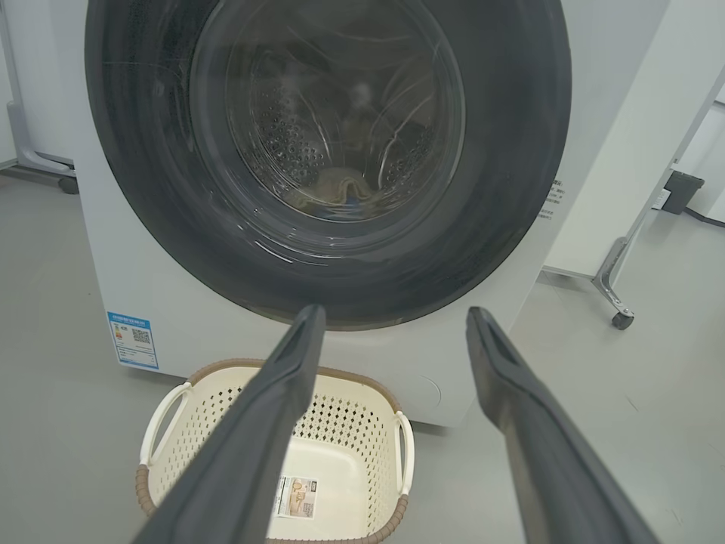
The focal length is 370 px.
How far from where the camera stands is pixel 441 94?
0.36 meters

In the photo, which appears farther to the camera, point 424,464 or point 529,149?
point 424,464

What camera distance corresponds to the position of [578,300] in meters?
1.18

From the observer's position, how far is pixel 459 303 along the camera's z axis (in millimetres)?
496

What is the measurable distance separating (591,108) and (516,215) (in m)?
0.13

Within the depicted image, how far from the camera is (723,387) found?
90.7cm

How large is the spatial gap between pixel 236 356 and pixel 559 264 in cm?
104.3

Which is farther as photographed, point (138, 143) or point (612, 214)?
point (612, 214)

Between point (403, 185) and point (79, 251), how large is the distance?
2.865 ft

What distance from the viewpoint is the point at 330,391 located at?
554mm

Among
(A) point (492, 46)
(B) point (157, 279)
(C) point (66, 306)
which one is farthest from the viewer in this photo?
(C) point (66, 306)

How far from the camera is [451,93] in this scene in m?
0.36

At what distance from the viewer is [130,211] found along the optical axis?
47.2cm

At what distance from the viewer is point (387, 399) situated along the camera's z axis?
515 mm

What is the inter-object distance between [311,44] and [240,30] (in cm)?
7.2

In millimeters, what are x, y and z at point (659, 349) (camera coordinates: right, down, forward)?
(880, 232, 1015)

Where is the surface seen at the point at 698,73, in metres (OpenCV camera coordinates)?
(0.887, -0.527, 0.861)

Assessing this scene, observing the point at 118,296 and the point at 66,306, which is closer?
the point at 118,296

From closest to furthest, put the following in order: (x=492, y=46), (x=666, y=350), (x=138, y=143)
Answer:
(x=492, y=46), (x=138, y=143), (x=666, y=350)

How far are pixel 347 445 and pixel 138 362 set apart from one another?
360 millimetres

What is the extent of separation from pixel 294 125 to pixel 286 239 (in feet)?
0.46

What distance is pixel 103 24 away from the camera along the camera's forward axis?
32.4 cm

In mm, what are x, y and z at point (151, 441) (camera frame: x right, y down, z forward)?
(-221, 179, 404)
